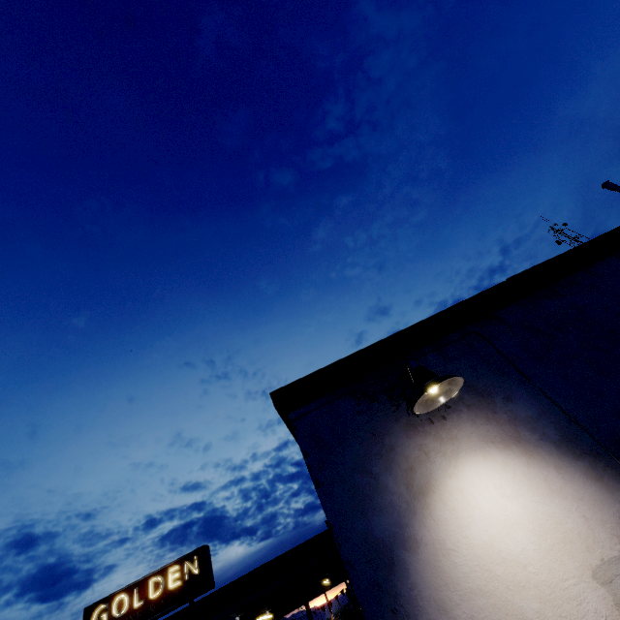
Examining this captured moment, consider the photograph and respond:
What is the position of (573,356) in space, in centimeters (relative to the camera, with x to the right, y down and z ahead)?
(251, 45, 296)

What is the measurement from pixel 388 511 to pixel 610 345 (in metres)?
2.63

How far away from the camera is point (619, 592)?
1935 mm

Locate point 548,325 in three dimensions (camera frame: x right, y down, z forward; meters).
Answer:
(2.49, 0.17, 3.23)

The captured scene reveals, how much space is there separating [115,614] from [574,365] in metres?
18.6

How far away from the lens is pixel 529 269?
365 cm

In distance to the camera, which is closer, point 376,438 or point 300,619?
point 376,438

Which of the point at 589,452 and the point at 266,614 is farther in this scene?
the point at 266,614

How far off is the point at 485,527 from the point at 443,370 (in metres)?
1.30

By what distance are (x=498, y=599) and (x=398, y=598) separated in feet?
2.08

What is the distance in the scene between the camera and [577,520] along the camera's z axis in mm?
2189

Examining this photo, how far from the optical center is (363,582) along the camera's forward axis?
2191 millimetres

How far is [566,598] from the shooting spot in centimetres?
196

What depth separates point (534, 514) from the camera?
2256mm

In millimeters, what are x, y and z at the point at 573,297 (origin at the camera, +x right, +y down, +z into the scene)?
(2878, -133, 3393)

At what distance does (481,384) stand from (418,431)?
0.79 meters

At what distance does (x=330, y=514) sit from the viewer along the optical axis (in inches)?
98.3

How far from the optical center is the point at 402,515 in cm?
240

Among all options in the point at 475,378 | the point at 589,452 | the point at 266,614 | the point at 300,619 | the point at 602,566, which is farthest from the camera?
the point at 300,619

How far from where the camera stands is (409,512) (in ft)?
7.89

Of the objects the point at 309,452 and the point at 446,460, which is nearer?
the point at 446,460

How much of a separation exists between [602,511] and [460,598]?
119cm

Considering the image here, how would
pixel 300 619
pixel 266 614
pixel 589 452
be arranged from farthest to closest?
1. pixel 300 619
2. pixel 266 614
3. pixel 589 452
